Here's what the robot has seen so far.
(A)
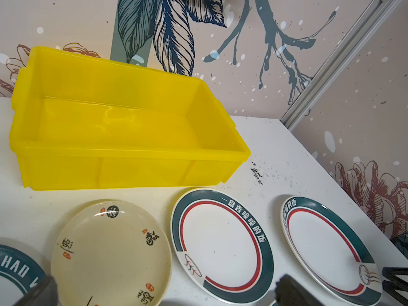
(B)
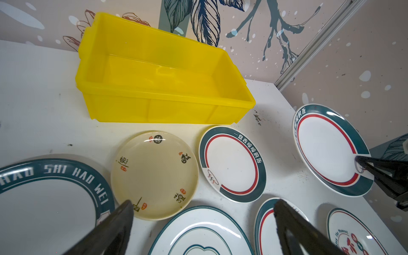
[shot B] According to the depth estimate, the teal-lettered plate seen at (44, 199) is 19 cm from the camera.
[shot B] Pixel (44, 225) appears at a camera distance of 18 cm.
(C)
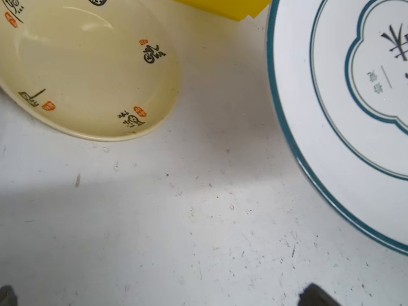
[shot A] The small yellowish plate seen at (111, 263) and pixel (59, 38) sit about 38 cm from each other.
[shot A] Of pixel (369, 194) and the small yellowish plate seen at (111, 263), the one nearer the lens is the small yellowish plate seen at (111, 263).
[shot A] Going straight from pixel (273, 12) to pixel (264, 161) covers 33 cm.
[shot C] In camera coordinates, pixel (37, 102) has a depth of 17 cm.
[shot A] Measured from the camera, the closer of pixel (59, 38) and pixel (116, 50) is pixel (59, 38).
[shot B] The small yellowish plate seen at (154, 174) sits 27 cm from the camera.
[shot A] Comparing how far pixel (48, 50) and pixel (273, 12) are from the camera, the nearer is pixel (48, 50).
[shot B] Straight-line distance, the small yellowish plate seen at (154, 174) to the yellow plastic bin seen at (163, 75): 29 cm.
